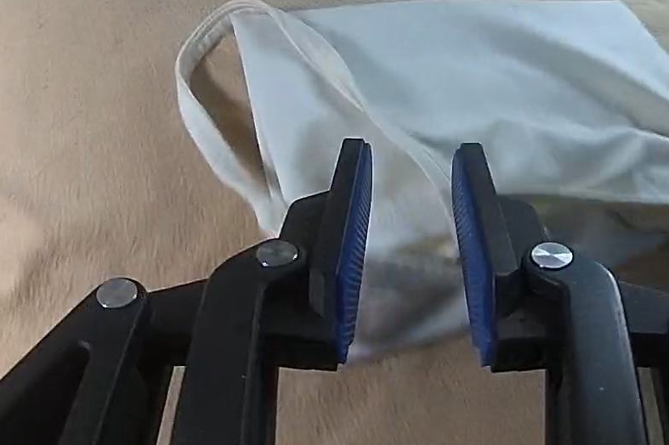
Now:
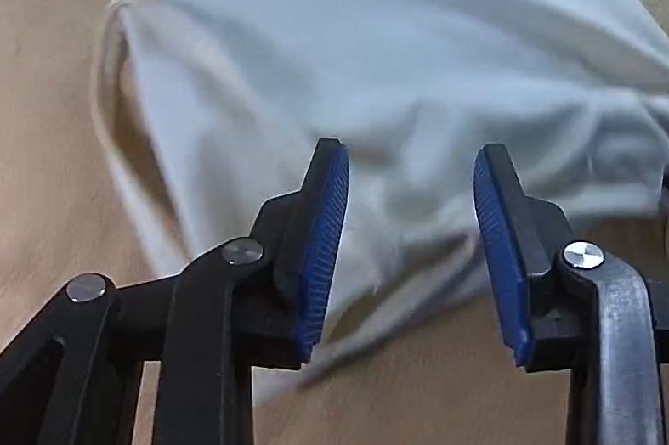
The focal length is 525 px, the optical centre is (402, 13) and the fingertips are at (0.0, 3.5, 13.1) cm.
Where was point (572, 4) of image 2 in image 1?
[621, 69]
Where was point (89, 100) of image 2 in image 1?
[186, 94]
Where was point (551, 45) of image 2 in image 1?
[605, 101]
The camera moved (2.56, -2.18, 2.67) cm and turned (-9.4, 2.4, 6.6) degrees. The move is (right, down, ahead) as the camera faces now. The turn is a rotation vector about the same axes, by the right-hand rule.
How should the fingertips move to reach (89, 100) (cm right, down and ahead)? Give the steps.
Same point in image 1: (186, 94)
Lens distortion: too large to triangulate
Depth ≈ 17.1 cm
Right of the camera ≈ -11.8 cm
Down from the camera ≈ 3.3 cm
Offset = (right, down, depth) − fingertips = (-11.8, 3.3, 17.1) − (0.0, 3.5, 13.1) = (-11.8, -0.2, 4.0) cm
Would the fingertips close on that exact spot? no
